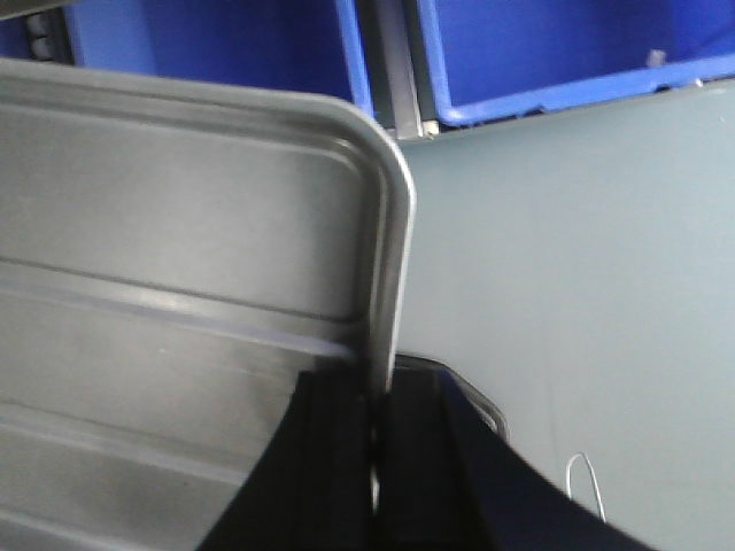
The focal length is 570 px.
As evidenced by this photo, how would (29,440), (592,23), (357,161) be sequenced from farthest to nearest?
(592,23) > (29,440) > (357,161)

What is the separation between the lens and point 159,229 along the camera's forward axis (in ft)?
0.421

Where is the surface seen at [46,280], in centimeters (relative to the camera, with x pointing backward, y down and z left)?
(-13.8, 0.6, 7.7)

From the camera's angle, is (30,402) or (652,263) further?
(652,263)

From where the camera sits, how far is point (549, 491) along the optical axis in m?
0.073

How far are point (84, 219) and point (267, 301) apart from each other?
46mm

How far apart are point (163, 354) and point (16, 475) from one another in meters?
0.065

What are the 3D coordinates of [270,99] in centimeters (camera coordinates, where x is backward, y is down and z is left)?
(-11.0, -3.0, 1.9)

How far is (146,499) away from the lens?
5.96 inches

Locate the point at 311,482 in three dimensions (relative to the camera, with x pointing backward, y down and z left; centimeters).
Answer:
(-7.9, 3.1, 0.8)

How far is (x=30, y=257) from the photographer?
13.7 centimetres

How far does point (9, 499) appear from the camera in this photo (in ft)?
0.540

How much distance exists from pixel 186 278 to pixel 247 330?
0.060 feet

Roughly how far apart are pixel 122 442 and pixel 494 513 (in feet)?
0.365

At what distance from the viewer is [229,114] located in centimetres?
11.6

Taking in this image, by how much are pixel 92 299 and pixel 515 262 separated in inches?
33.02

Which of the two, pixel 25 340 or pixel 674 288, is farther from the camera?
pixel 674 288

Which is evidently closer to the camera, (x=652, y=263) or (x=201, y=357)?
(x=201, y=357)

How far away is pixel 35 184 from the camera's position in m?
0.131

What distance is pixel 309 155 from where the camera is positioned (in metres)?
0.118

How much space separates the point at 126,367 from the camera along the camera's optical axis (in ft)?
0.456

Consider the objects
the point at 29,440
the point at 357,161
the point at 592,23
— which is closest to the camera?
the point at 357,161

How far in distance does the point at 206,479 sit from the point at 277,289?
5.7 cm
